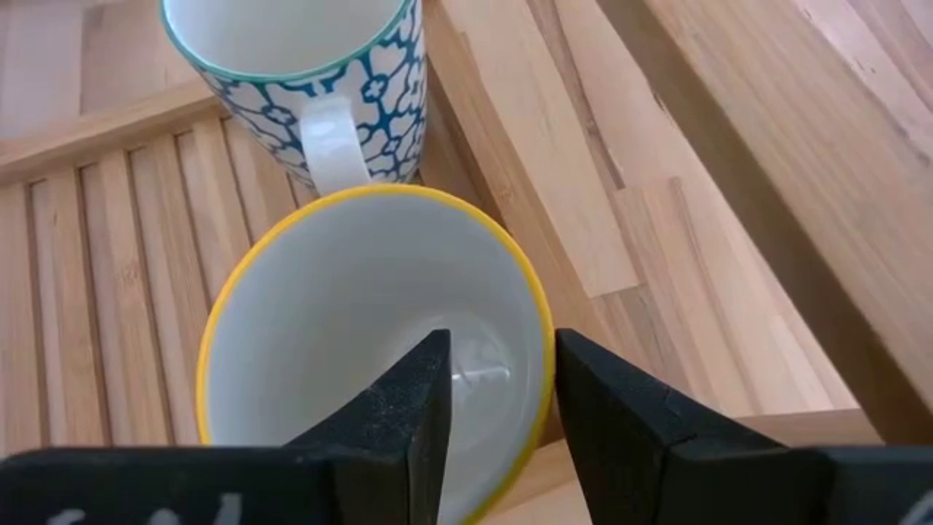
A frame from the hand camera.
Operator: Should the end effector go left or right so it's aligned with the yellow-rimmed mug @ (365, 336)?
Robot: left
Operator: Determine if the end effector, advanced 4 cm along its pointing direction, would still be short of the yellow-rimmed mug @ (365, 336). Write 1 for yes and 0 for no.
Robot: 0
